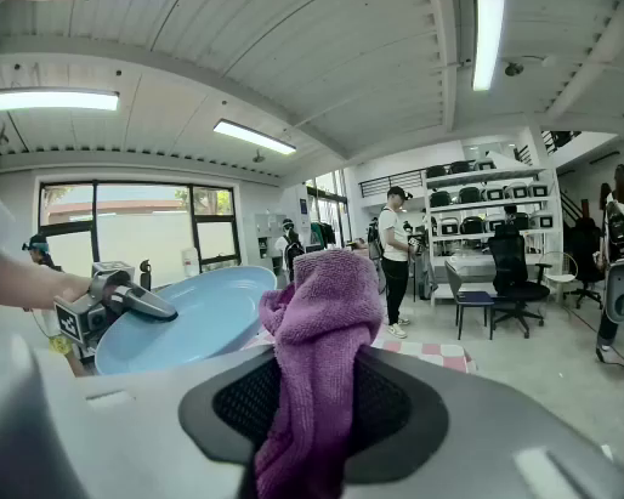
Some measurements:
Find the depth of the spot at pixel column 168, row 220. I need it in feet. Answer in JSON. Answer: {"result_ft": 9.5}
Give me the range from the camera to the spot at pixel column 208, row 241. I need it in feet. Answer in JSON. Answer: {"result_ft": 11.5}
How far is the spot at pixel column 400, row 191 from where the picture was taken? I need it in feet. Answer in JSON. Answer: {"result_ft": 6.3}
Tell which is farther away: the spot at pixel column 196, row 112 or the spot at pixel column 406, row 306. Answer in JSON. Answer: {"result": "spot at pixel column 406, row 306"}
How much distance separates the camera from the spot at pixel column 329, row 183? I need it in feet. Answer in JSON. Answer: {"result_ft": 20.7}
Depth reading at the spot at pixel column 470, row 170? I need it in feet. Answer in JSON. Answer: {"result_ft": 6.8}
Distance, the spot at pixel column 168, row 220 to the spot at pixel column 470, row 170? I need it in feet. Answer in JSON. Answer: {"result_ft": 16.6}
